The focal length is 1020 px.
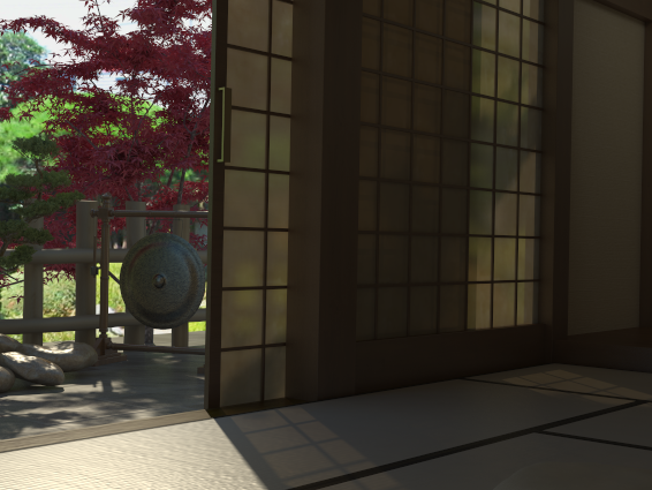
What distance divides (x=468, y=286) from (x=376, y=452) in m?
2.23

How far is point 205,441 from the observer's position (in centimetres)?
343

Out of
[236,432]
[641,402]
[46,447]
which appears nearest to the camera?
[46,447]

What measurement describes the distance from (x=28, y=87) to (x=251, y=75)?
4.87m

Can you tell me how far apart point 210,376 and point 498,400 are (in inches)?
49.2

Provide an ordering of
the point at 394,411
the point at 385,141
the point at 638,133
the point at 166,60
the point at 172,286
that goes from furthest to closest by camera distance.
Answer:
1. the point at 166,60
2. the point at 638,133
3. the point at 172,286
4. the point at 385,141
5. the point at 394,411

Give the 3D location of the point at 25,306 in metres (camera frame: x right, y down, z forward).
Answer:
(-1.90, 0.39, 6.52)

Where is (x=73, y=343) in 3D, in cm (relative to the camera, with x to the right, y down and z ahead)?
(-143, 56, 584)

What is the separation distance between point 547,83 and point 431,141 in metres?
1.19

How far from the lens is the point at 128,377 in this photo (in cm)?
575

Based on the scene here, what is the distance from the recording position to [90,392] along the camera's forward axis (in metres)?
5.17

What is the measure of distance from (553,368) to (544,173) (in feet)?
3.76

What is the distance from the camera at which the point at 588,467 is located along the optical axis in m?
2.73

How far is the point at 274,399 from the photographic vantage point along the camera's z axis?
4410mm

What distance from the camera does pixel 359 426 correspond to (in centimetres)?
375

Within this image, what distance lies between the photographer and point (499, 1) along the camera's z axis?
5.57 meters

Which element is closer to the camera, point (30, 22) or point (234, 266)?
point (234, 266)

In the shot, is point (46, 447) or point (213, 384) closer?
point (46, 447)

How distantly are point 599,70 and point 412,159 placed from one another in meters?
2.09

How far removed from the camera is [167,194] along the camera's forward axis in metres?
8.81

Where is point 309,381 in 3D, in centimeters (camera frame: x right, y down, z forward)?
(-7, 58, 438)

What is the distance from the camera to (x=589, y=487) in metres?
2.54

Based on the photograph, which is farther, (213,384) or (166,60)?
(166,60)
